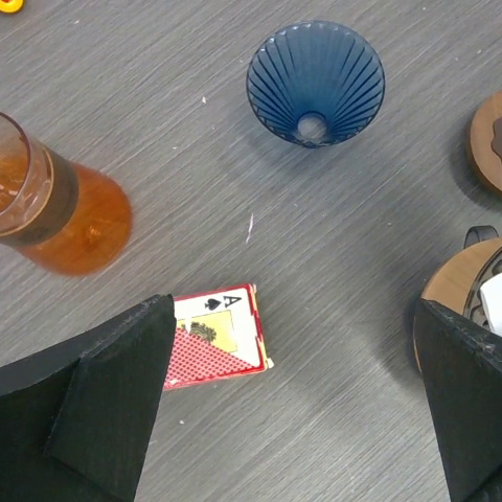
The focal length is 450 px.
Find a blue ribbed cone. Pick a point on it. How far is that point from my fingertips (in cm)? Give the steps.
Where the fingertips would meet: pixel (293, 308), depth ~ 14.9 cm
Blue ribbed cone: pixel (315, 77), depth ~ 35.1 cm
Forward = object depth - fingertip depth = 35.1 - 14.9 = 20.2 cm
Right of the fingertips ~ 1.4 cm
Down from the fingertips ~ -15.5 cm
Distance = sqrt(forward**2 + right**2 + down**2) = sqrt(20.2**2 + 1.4**2 + (-15.5)**2) = 25.5 cm
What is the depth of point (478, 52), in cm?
39.8
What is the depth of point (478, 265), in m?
0.268
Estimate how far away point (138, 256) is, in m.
0.370
